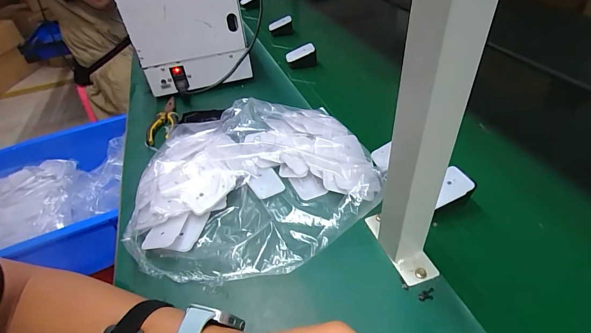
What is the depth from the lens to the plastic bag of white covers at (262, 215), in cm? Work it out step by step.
Edges: (135, 194), (382, 194)
Real size parallel to the image plane ≈ 33.8 cm
Size in the image = 382 − 135 = 247 px
Focal length ≈ 330 px
Distance = focal length × real size / size in the image = 330 × 33.8 / 247 = 45.2 cm
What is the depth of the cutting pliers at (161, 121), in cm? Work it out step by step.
Edges: (175, 104), (146, 145)
Real size parallel to the image plane ≈ 9.4 cm
Size in the image = √((175 − 146)² + (145 − 104)²) = 50 px
Distance = focal length × real size / size in the image = 330 × 9.4 / 50 = 62.0 cm
